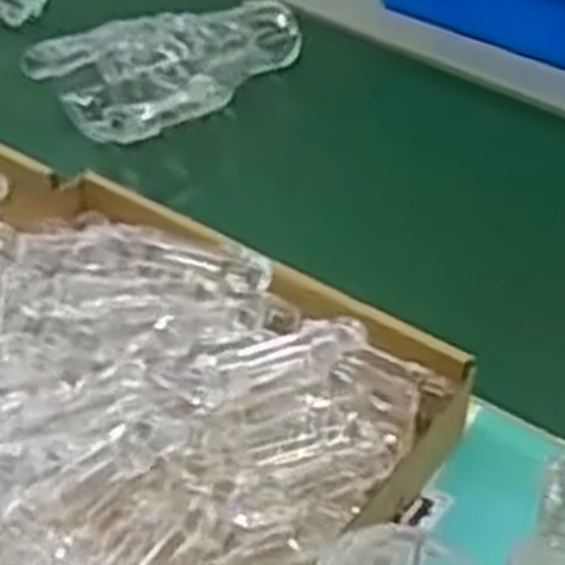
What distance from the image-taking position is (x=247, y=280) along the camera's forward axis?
622 mm

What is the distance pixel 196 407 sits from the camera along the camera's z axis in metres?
0.57

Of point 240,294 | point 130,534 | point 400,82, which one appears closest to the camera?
point 130,534

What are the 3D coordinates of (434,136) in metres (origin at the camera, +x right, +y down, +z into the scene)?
(0.135, -0.129, 1.014)

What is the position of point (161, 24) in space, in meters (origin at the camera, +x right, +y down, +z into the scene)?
(-0.086, -0.185, 0.847)

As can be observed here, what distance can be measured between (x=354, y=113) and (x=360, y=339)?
45.6 centimetres

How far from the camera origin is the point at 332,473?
55.2cm

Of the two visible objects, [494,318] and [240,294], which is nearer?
[240,294]

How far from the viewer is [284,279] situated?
62.2cm

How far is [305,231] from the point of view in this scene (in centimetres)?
104.3

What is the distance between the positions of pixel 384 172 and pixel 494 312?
16.4 centimetres

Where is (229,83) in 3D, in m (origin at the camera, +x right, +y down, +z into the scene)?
(-0.038, -0.144, 0.845)

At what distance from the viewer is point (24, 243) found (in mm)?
632

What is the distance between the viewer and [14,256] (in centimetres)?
60.5

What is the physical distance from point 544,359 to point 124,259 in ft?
1.72

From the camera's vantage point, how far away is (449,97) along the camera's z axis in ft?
3.27

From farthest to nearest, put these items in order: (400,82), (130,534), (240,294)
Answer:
(400,82) → (240,294) → (130,534)

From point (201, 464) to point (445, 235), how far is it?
0.54m

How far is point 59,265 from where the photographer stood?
2.017 feet

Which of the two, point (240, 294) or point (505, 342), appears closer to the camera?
point (240, 294)

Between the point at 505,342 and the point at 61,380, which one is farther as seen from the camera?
the point at 505,342

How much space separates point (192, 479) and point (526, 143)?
565 millimetres

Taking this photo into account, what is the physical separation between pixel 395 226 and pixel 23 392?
0.55 m
